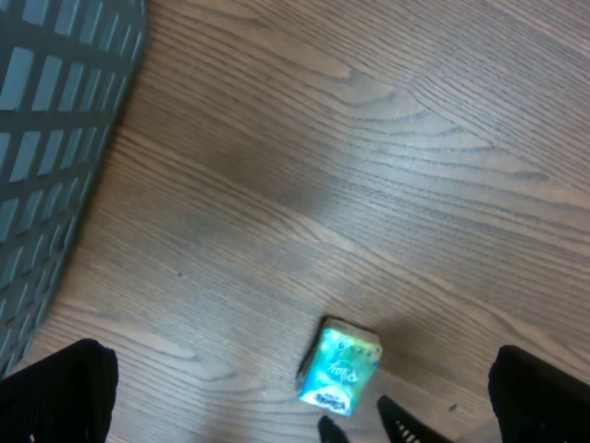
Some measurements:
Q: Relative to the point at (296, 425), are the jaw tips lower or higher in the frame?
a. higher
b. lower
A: a
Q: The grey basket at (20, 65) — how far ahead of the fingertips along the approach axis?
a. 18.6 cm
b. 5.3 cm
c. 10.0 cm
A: c
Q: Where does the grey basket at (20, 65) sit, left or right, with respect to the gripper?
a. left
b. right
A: a
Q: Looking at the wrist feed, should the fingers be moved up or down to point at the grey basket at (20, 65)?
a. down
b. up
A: b
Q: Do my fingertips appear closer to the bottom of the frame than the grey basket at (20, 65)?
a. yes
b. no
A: a
